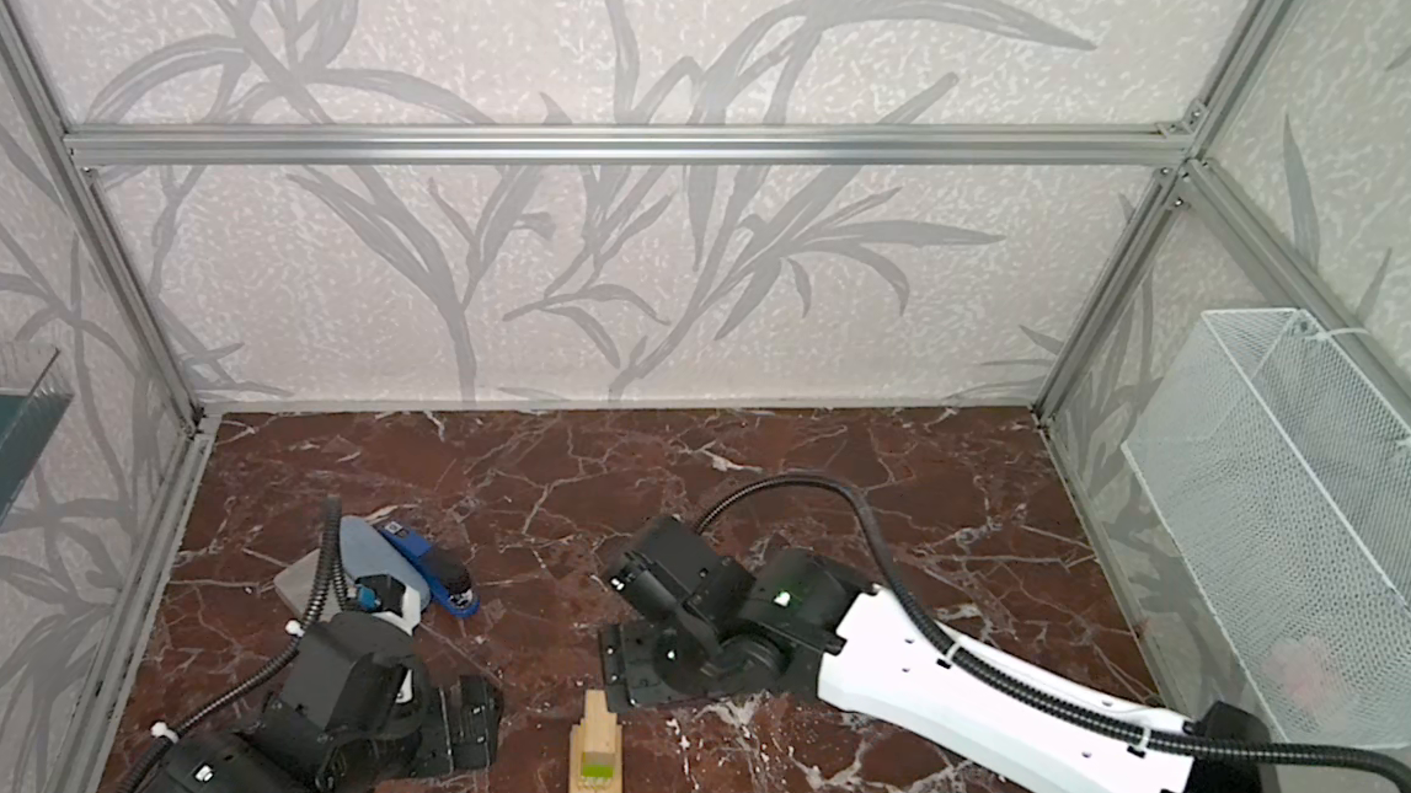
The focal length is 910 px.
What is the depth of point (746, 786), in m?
0.91
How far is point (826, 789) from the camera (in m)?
0.90
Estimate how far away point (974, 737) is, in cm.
49.1
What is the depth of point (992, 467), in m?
1.18
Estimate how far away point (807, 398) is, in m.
1.29
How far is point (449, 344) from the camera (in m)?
1.21
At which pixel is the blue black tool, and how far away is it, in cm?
(448, 582), 101.2 cm
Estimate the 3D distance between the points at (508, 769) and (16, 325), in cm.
67.8
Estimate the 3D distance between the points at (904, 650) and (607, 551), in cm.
60.6
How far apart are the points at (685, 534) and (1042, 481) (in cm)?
77.7
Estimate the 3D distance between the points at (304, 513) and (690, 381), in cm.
54.7
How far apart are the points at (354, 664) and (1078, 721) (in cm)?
39.1
